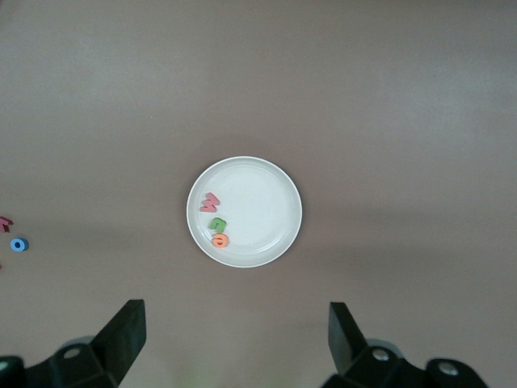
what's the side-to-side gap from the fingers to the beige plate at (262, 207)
0.017 m right
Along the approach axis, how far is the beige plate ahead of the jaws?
0.396 m
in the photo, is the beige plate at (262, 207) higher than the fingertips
yes
